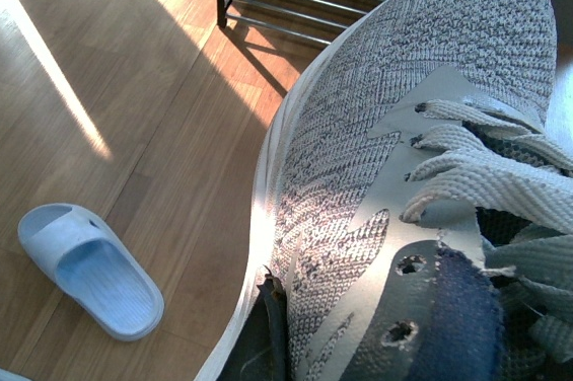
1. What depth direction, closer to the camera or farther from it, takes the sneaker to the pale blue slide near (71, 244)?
farther
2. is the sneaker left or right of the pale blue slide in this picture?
right
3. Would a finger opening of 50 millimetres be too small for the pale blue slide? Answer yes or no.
Yes
